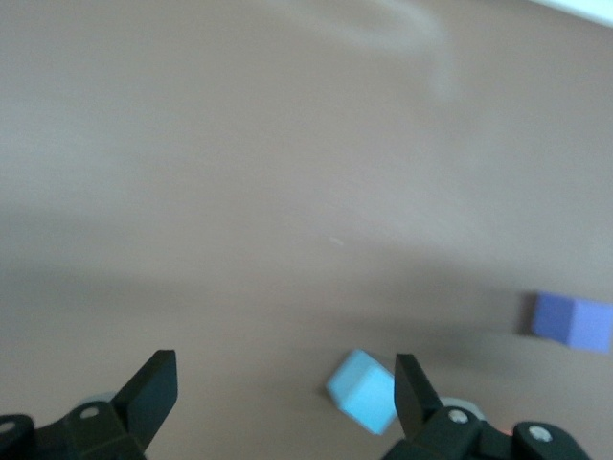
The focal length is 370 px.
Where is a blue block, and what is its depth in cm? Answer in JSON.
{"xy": [360, 387], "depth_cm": 41.8}
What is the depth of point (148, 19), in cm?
41.1
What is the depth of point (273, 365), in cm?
45.2
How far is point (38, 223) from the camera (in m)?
0.401
